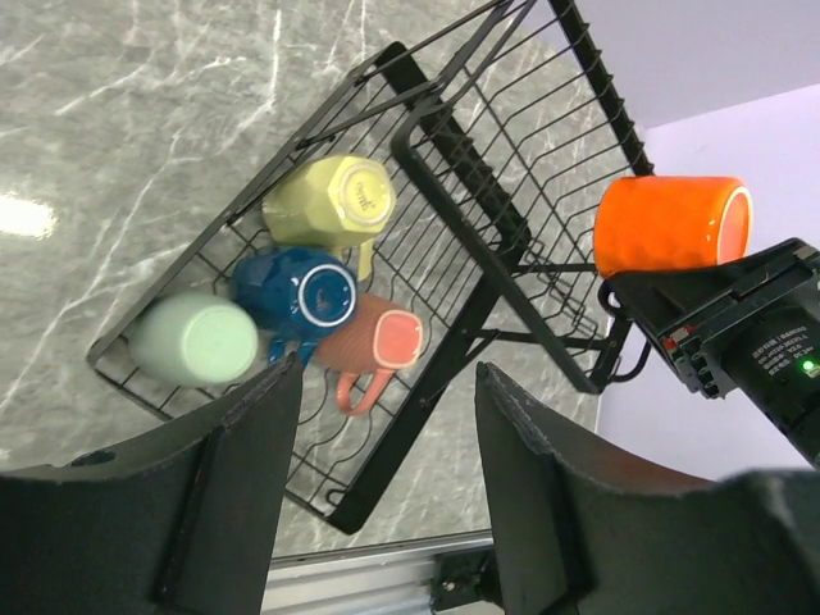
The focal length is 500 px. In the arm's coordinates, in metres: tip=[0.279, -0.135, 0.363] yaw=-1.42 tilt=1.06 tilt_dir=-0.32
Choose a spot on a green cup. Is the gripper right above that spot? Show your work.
Green cup: at (195, 338)
Going straight down, the gripper lands at: (182, 338)
Gap right in the picture ~ 0.007 m
Gap up in the picture ~ 0.000 m
Picture right, in the arm's axes = (cos(yaw), sin(yaw)) = (cos(-1.42), sin(-1.42)) = (0.150, -0.989)
Picture up, in the arm's axes = (-sin(yaw), cos(yaw)) = (0.989, 0.150)
Move = gap right * picture right + gap up * picture up = 0.007 * (0.150, -0.989) + 0.000 * (0.989, 0.150) = (0.001, -0.007) m
Target = tip + move = (0.279, -0.135) + (0.001, -0.007) = (0.280, -0.142) m
Distance to move = sqrt(0.001**2 + (-0.007)**2) = 0.007 m
Lined up (within 0.02 m)? 0.007 < 0.02, so yes
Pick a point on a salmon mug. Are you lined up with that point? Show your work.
Salmon mug: at (379, 342)
Going straight down, the gripper lands at: (182, 338)
Gap right in the picture ~ 0.154 m
Gap up in the picture ~ -0.006 m
Picture right, in the arm's axes = (cos(yaw), sin(yaw)) = (cos(-1.42), sin(-1.42)) = (0.150, -0.989)
Picture up, in the arm's axes = (-sin(yaw), cos(yaw)) = (0.989, 0.150)
Move = gap right * picture right + gap up * picture up = 0.154 * (0.150, -0.989) + (-0.006) * (0.989, 0.150) = (0.017, -0.153) m
Target = tip + move = (0.279, -0.135) + (0.017, -0.153) = (0.296, -0.288) m
Distance to move = sqrt(0.017**2 + (-0.153)**2) = 0.154 m
Lined up (within 0.02 m)? 0.154 >= 0.02, so no
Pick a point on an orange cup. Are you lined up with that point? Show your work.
Orange cup: at (656, 223)
Going straight down, the gripper lands at: (182, 338)
Gap right in the picture ~ 0.272 m
Gap up in the picture ~ 0.084 m
Picture right, in the arm's axes = (cos(yaw), sin(yaw)) = (cos(-1.42), sin(-1.42)) = (0.150, -0.989)
Picture up, in the arm's axes = (-sin(yaw), cos(yaw)) = (0.989, 0.150)
Move = gap right * picture right + gap up * picture up = 0.272 * (0.150, -0.989) + 0.084 * (0.989, 0.150) = (0.124, -0.256) m
Target = tip + move = (0.279, -0.135) + (0.124, -0.256) = (0.403, -0.391) m
Distance to move = sqrt(0.124**2 + (-0.256)**2) = 0.284 m
Lined up (within 0.02 m)? 0.284 >= 0.02, so no
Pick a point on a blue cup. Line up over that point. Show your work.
Blue cup: at (297, 291)
Going straight down, the gripper lands at: (182, 338)
Gap right in the picture ~ 0.077 m
Gap up in the picture ~ 0.033 m
Picture right, in the arm's axes = (cos(yaw), sin(yaw)) = (cos(-1.42), sin(-1.42)) = (0.150, -0.989)
Picture up, in the arm's axes = (-sin(yaw), cos(yaw)) = (0.989, 0.150)
Move = gap right * picture right + gap up * picture up = 0.077 * (0.150, -0.989) + 0.033 * (0.989, 0.150) = (0.044, -0.071) m
Target = tip + move = (0.279, -0.135) + (0.044, -0.071) = (0.323, -0.206) m
Distance to move = sqrt(0.044**2 + (-0.071)**2) = 0.084 m
Lined up already (within 0.02 m)? 0.084 >= 0.02, so no
